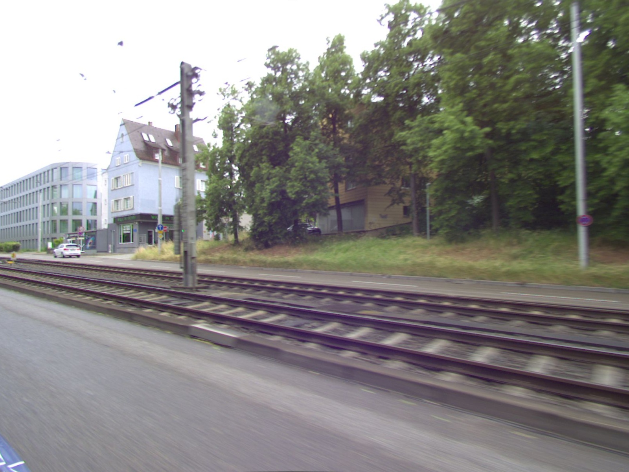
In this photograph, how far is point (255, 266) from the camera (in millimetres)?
26096

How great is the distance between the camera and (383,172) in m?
31.0

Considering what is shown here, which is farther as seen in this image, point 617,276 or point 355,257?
point 355,257

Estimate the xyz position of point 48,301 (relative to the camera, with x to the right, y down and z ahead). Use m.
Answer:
(-7.03, 1.68, 10.03)

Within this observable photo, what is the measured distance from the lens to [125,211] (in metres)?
51.1

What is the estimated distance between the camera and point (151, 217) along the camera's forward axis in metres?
48.5

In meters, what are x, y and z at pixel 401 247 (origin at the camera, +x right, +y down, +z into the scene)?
(5.10, 0.67, 23.29)

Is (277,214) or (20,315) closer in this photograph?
(20,315)

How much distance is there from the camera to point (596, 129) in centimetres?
1739

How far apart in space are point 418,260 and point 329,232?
1650 centimetres

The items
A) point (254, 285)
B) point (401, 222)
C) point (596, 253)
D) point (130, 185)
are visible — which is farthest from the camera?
point (130, 185)

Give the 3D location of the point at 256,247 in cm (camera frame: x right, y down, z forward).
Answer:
(-452, 88, 3001)

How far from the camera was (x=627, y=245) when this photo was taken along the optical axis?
17.3 m

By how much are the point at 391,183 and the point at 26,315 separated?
2779cm

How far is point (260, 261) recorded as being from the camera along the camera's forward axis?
25855 mm

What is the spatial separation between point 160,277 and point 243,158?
48.7ft

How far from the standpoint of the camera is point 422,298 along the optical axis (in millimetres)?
10532

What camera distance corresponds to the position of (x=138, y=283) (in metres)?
14.6

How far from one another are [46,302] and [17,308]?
863 mm

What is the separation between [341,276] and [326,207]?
792cm

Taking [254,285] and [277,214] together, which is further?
[277,214]

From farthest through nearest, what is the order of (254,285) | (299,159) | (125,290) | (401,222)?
(401,222)
(299,159)
(254,285)
(125,290)

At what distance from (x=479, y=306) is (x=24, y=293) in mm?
12831
